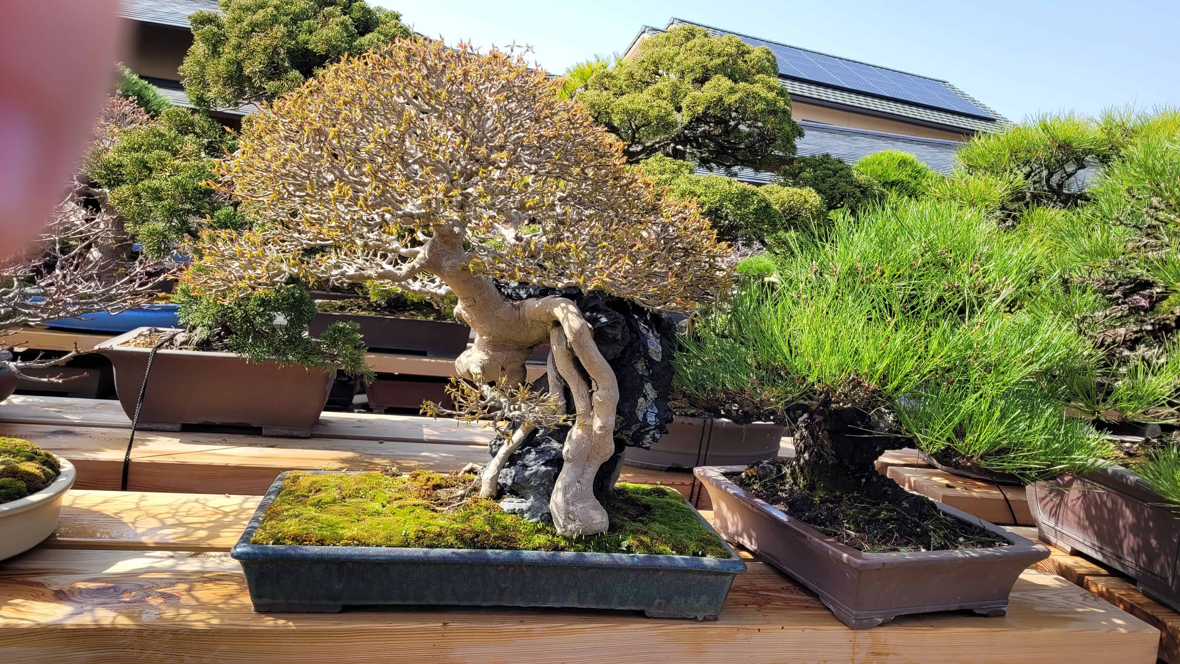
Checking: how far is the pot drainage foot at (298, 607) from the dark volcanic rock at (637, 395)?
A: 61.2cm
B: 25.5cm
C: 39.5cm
C
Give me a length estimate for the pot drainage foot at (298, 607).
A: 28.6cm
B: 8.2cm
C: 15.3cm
B
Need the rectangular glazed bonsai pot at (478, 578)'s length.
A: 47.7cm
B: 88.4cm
A
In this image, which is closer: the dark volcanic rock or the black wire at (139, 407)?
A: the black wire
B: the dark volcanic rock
B
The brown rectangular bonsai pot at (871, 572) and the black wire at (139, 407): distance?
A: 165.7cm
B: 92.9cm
B
